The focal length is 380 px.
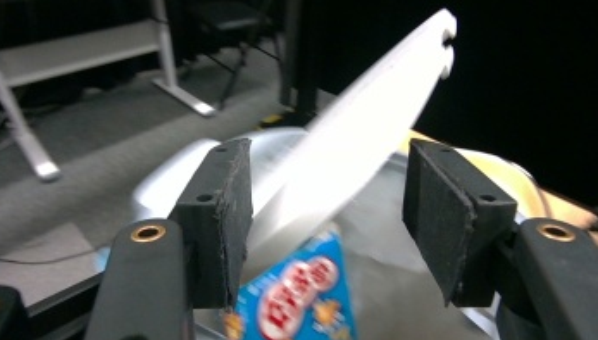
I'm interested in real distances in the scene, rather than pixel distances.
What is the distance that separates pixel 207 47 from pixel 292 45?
3.247 ft

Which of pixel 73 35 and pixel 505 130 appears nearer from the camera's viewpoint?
pixel 505 130

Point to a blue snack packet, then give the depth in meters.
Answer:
(305, 316), 0.279 meters

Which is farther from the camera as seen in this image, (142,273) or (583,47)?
(583,47)

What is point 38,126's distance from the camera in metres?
1.85

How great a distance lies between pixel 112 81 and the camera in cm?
218.8

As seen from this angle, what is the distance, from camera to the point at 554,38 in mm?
1013

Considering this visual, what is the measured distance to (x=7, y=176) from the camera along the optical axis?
1.56 metres

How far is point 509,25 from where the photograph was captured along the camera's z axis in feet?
3.54

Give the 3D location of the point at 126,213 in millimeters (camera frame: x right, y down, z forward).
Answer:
(-665, 167, 1448)

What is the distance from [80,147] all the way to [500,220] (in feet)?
6.50

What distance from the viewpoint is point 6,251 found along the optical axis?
127.5 cm

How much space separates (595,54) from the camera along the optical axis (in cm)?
96.4

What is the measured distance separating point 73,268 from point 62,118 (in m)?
1.02

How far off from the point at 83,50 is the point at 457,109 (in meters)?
1.71

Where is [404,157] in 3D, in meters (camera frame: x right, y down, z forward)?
(0.071, -0.008, 0.251)

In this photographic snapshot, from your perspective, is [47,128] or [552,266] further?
[47,128]

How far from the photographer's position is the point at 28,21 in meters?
1.67
